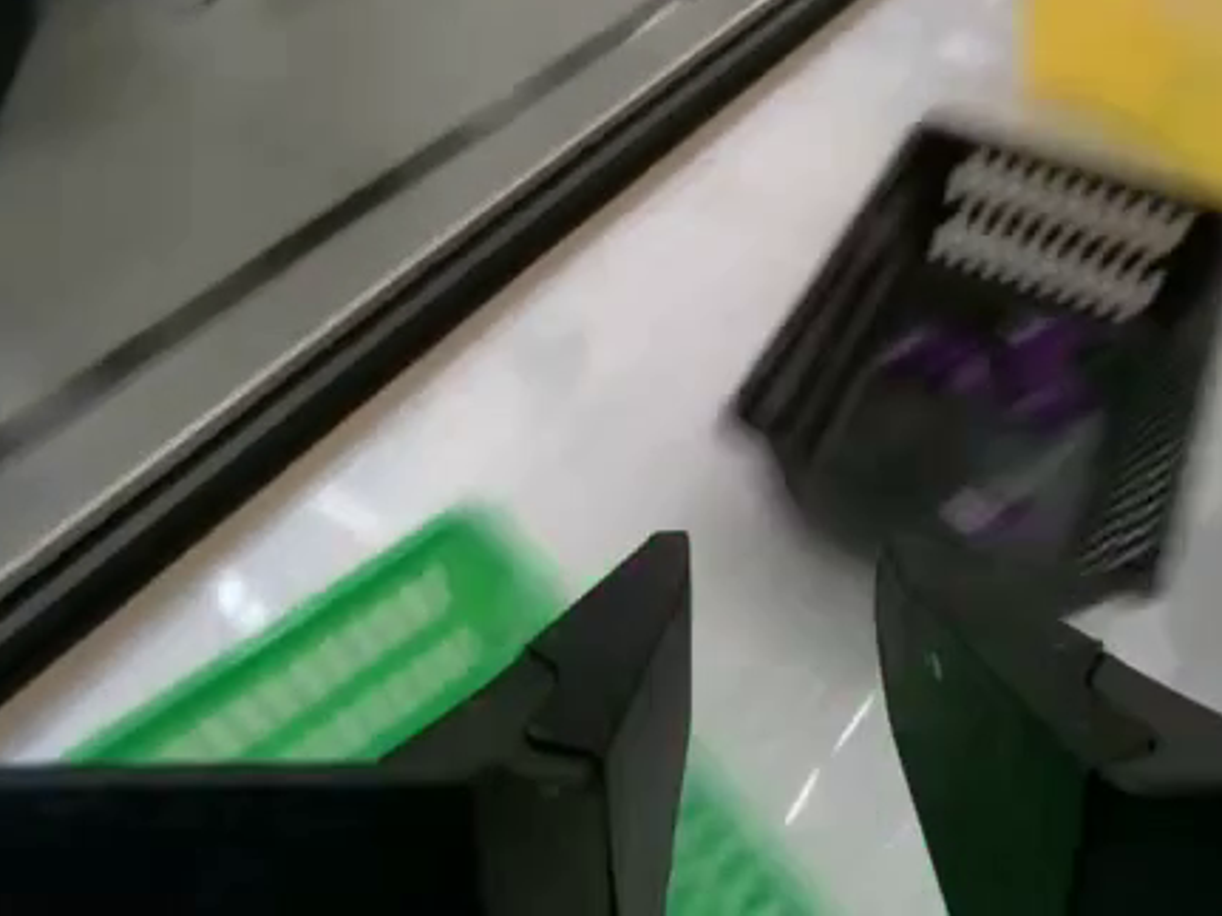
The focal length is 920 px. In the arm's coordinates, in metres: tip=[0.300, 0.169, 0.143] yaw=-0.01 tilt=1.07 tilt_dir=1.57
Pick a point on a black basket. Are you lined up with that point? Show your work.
Black basket: pixel (1087, 259)
Where the gripper would land, going straight down: (760, 861)
Offset right in the image: about 0.119 m
Offset up in the image: about 0.189 m
Image right, in the arm's axes = (cos(yaw), sin(yaw)) = (cos(-0.01), sin(-0.01)) = (1.000, -0.010)
Image up, in the arm's axes = (-sin(yaw), cos(yaw)) = (0.010, 1.000)
Move = offset right * image right + offset up * image up = 0.119 * (1.000, -0.010) + 0.189 * (0.010, 1.000) = (0.121, 0.188) m
Goal = tip + move = (0.300, 0.169) + (0.121, 0.188) = (0.421, 0.357) m
Distance to move = sqrt(0.121^2 + 0.188^2) = 0.224 m
Lined up (within 0.02 m)? 0.224 >= 0.02, so no
